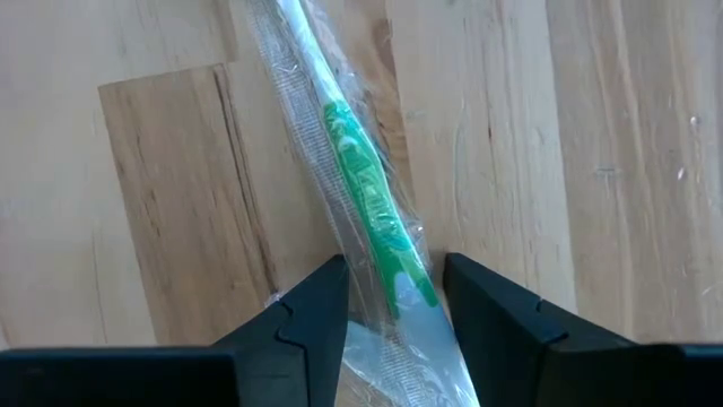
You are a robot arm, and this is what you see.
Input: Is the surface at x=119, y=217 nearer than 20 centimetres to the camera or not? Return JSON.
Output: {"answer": true}
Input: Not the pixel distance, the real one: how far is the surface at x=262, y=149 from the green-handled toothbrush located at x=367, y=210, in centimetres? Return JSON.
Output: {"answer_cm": 3.4}
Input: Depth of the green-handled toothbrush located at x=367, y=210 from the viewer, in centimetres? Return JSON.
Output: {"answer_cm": 9.7}
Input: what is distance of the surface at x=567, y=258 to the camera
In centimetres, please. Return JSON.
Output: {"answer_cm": 10.1}
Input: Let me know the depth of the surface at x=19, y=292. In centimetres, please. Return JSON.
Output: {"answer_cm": 10.8}
